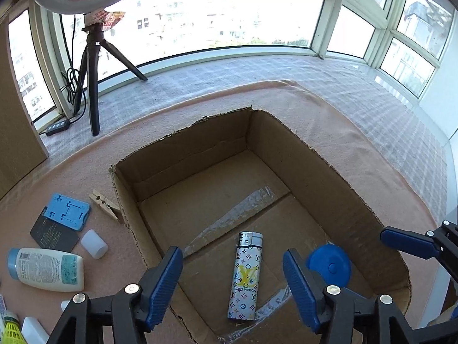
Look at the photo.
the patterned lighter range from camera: 142 millimeters
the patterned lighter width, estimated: 22 millimeters
